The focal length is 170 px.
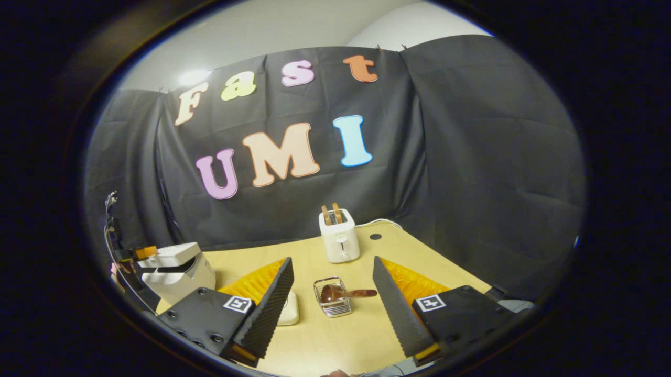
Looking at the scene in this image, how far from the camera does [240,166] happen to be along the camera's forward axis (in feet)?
2.627

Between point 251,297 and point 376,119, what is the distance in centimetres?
103.7

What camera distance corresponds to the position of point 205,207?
2.632ft

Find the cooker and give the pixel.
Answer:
(178, 275)

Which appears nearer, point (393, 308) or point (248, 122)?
point (393, 308)

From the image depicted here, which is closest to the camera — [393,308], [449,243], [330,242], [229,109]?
[393,308]

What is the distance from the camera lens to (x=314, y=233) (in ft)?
3.098

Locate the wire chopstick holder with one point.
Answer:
[329, 304]

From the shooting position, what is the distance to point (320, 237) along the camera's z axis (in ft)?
2.717

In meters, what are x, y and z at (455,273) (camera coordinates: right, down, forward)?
(0.392, 0.302, 0.384)

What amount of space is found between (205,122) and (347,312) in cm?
122.9

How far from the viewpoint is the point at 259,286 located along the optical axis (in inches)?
3.52

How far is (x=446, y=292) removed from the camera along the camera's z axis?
0.064 meters

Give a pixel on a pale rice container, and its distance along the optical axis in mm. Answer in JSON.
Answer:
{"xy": [289, 310], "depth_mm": 332}

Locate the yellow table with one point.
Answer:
[341, 340]

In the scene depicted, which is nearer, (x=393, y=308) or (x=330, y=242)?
(x=393, y=308)

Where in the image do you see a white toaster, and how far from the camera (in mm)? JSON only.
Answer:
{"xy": [339, 238], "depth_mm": 564}

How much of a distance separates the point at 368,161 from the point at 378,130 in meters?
0.224

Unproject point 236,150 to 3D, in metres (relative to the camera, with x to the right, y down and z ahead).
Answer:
(-0.547, -0.262, 0.778)

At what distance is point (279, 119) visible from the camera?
796 millimetres

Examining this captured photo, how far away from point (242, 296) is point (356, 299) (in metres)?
0.442

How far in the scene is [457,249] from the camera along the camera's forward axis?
2.586 ft
